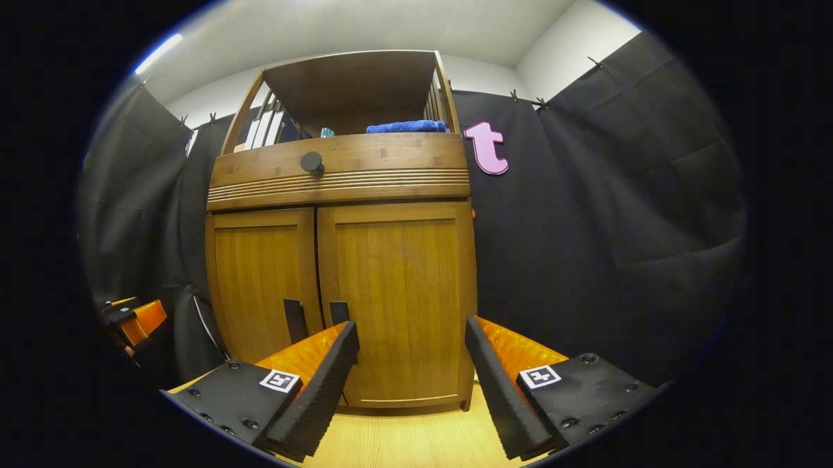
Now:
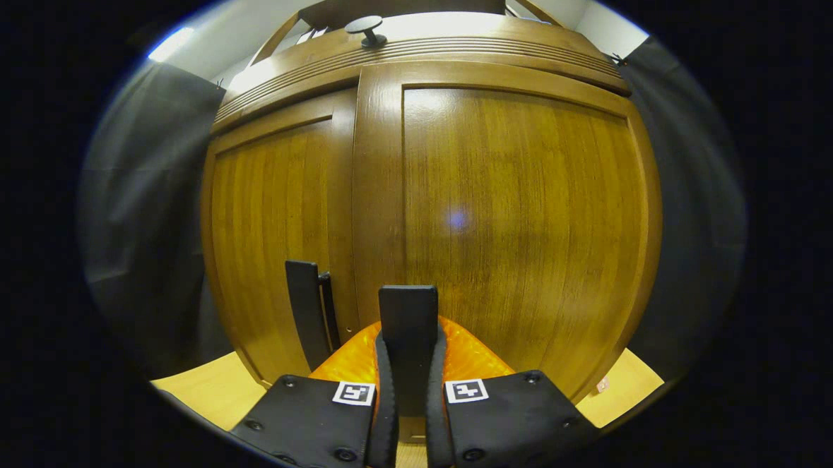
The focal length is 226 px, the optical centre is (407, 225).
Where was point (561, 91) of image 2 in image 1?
[396, 194]
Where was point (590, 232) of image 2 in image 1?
[403, 254]
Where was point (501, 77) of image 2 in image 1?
[367, 192]
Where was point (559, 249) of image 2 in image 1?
[387, 261]
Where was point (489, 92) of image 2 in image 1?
[361, 200]
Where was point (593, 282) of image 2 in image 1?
[411, 275]
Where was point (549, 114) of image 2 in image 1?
[386, 207]
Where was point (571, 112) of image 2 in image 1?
[399, 204]
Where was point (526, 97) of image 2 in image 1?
[377, 201]
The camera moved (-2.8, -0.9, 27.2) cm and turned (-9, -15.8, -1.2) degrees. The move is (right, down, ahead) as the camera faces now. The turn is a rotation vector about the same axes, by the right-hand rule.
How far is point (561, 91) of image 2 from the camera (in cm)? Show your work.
Same point in image 1: (396, 194)
Lens distortion: too large to triangulate
Estimated depth ≈ 11.7 cm
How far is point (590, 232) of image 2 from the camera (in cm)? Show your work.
Same point in image 1: (403, 254)
Lens distortion: too large to triangulate
Estimated depth ≈ 12.5 cm
